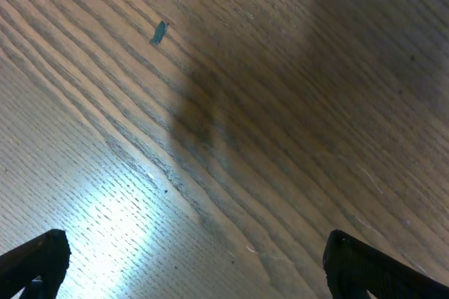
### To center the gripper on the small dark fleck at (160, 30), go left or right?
Left

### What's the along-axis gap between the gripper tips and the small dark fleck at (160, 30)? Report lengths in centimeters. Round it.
11cm

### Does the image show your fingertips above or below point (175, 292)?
Above

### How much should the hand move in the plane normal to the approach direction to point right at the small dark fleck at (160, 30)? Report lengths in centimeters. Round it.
Left 2cm / up 7cm

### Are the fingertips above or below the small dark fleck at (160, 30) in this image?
Below

